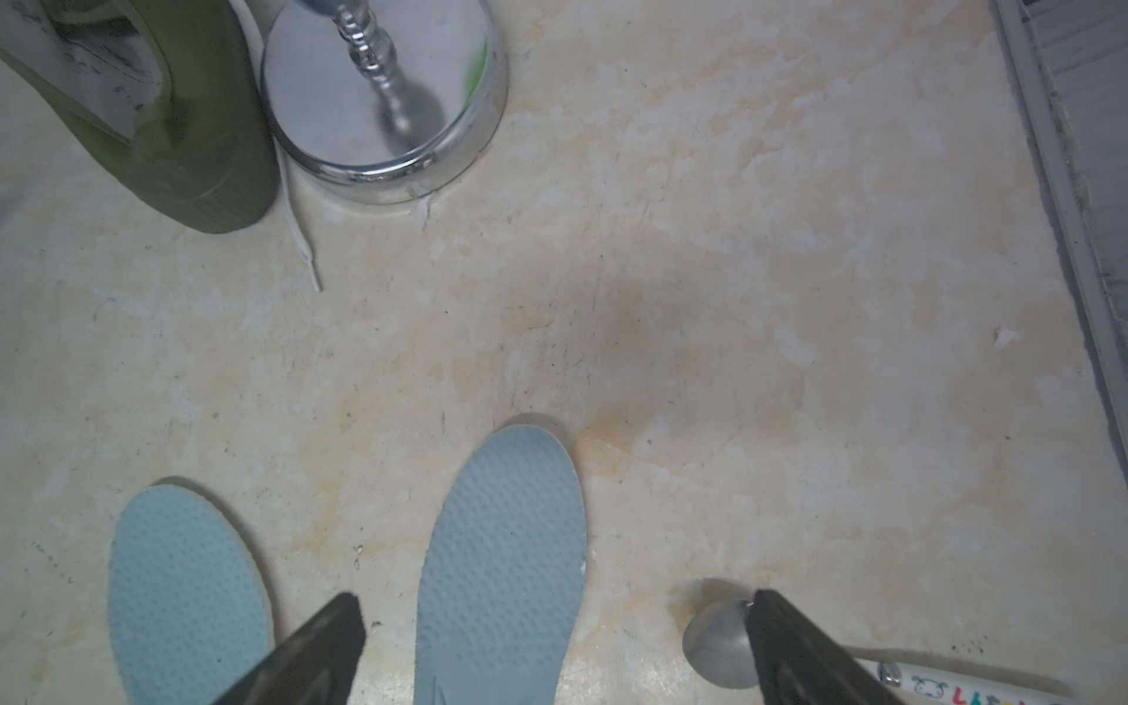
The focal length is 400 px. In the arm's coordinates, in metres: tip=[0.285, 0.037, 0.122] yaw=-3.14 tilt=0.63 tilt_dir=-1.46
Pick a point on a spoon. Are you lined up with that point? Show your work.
Spoon: at (718, 646)
Where the gripper would land, going straight down: (576, 516)
Gap right in the image ≈ 0.063 m
Gap up in the image ≈ -0.048 m
Image right, in the arm's axes = (cos(yaw), sin(yaw)) = (cos(-3.14), sin(-3.14)) = (-1.000, -0.002)
Image up, in the arm's axes = (-sin(yaw), cos(yaw)) = (0.002, -1.000)
Move = gap right × image right + gap up × image up = 0.063 × (-1.000, -0.002) + (-0.048) × (0.002, -1.000) = (-0.063, 0.048) m
Target = tip + move = (0.285, 0.037) + (-0.063, 0.048) = (0.222, 0.085) m
Length of the move = √((-0.063)² + 0.048²) = 0.079 m
Lined up (within 0.02 m)? 0.079 ≥ 0.02, so no
